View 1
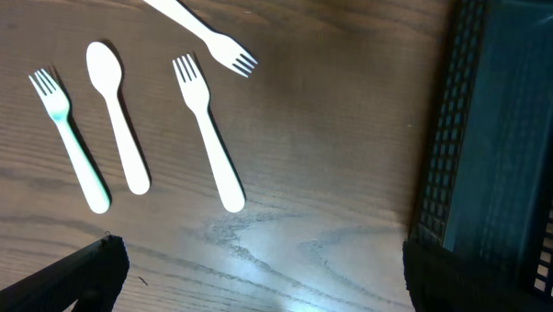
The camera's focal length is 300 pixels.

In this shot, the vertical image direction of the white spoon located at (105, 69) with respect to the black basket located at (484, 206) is up.
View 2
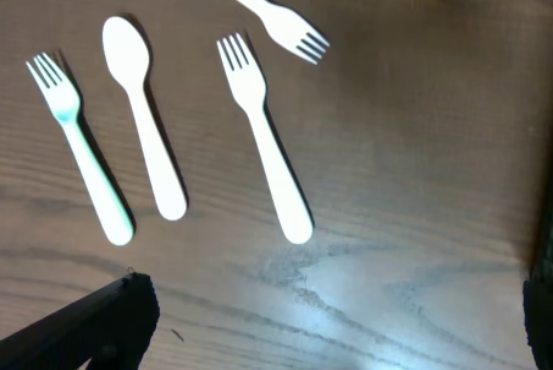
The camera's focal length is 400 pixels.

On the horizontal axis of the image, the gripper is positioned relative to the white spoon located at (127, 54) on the right.
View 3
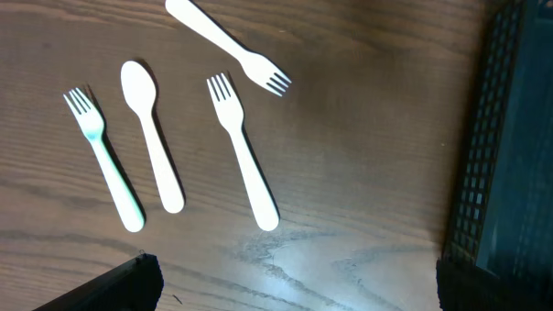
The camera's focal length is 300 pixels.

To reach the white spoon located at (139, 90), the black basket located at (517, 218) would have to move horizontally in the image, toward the left.
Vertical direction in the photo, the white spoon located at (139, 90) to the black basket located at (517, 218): down.
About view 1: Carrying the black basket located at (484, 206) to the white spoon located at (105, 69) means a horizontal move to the left in the frame.
